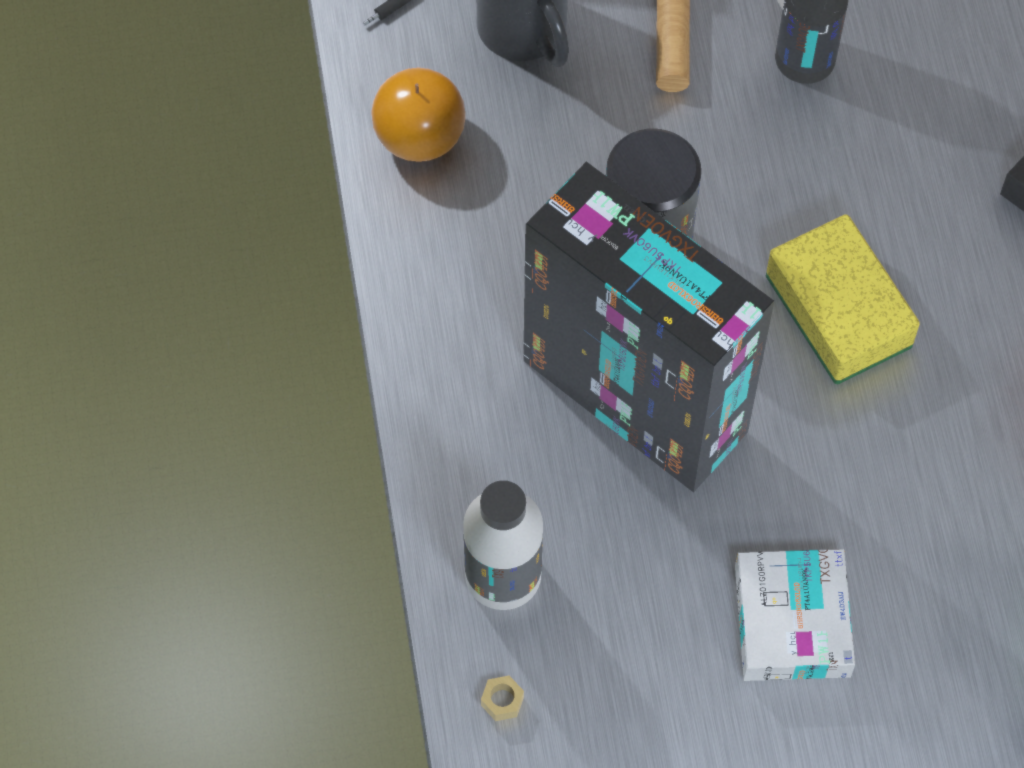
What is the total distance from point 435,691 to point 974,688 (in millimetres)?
367

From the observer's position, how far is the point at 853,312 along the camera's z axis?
1923 millimetres

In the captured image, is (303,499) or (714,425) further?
(303,499)

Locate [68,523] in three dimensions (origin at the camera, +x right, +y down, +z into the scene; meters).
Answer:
(-0.472, 0.149, 2.889)

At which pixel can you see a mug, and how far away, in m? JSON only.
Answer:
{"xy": [524, 29], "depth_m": 2.017}

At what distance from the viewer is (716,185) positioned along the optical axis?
6.600ft

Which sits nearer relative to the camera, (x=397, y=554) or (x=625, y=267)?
(x=625, y=267)

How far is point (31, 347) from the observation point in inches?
117.21

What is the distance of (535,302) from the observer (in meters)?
1.850

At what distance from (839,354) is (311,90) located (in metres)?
1.331

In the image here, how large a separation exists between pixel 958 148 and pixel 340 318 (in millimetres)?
1105

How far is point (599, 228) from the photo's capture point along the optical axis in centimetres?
176.0

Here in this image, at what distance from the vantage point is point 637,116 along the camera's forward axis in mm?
2036

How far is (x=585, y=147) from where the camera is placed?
2.025 m

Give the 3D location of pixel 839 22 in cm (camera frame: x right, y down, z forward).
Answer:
(24.0, -26.4, 198.5)

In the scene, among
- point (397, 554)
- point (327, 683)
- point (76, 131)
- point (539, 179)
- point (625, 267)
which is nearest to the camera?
point (625, 267)

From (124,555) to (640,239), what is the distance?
1.252m

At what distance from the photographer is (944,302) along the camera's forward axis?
1.971 m

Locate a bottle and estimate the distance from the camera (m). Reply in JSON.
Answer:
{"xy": [503, 546], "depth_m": 1.779}
